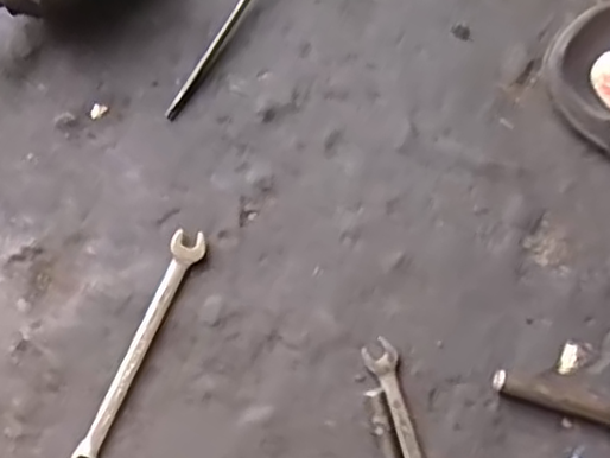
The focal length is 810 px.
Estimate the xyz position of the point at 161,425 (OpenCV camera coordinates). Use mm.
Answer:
(-87, 119, 494)

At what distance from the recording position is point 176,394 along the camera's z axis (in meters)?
0.50

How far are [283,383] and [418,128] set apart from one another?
0.18 metres

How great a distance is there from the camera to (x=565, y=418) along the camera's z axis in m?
0.52

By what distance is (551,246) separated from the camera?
536 millimetres

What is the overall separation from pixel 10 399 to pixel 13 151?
15.5 centimetres

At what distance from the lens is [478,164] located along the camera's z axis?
53.3cm

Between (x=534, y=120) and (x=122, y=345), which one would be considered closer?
(x=122, y=345)

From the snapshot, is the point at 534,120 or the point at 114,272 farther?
the point at 534,120

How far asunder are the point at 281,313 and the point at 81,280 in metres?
0.13

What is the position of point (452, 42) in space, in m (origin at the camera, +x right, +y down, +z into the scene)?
(0.096, -0.123, 0.545)

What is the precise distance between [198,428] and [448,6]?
315 millimetres

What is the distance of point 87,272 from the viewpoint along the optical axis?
49.8 centimetres

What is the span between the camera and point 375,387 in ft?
1.66

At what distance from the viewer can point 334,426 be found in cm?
50.2

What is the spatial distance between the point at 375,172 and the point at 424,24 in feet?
0.34

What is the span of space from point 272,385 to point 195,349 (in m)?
0.05

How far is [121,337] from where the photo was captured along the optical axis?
497 millimetres

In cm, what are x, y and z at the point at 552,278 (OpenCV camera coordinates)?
(15.3, 3.0, 53.4)

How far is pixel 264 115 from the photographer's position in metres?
0.52
